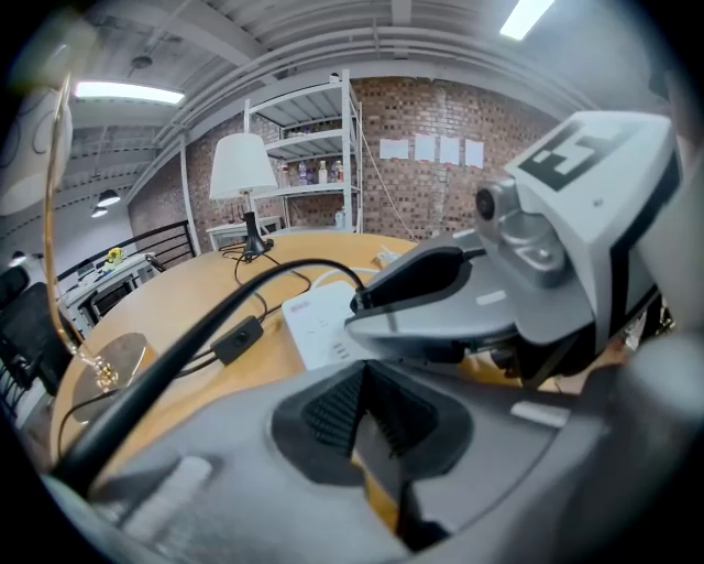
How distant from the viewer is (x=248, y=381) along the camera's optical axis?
0.370 ft

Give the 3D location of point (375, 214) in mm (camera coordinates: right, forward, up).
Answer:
(198, 1710, 708)

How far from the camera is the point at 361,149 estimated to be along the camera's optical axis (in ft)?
4.492

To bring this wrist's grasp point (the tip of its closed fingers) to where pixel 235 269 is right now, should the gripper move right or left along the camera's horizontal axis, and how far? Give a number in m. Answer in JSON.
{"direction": "left", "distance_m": 0.270}

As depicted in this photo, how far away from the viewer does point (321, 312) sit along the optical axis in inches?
6.34

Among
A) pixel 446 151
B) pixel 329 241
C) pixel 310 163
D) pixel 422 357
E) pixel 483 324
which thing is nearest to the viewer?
pixel 483 324

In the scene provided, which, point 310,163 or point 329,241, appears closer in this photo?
point 329,241

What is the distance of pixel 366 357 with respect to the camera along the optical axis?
119mm

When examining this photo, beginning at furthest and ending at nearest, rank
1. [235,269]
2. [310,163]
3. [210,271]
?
[310,163] → [210,271] → [235,269]

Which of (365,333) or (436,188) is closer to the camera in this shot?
(365,333)

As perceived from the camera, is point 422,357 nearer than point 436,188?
Yes

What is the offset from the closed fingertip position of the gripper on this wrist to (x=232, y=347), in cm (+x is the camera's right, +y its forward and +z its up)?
(-12.8, 2.0, -1.2)

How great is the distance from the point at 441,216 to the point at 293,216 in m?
1.695

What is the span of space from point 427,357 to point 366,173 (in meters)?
1.848

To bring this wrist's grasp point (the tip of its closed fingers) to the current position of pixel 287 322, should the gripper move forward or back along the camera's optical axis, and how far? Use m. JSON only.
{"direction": "forward", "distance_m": 0.043}

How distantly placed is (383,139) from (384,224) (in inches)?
34.84

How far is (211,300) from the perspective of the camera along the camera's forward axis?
0.751ft

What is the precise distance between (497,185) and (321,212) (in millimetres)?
1917

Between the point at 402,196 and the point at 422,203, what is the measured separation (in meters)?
0.232

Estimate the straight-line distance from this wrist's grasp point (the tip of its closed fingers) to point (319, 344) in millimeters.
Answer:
44

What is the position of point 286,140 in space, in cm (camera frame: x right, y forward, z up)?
(-54.6, 99.1, 107.4)

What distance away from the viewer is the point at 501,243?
2.47 inches

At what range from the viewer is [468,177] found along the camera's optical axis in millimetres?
1355

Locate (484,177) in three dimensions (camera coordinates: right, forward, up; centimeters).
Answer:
(133.2, 131.1, 106.7)

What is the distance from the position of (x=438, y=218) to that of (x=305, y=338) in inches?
74.11

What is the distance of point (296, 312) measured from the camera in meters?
0.162

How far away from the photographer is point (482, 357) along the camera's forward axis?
0.425 ft
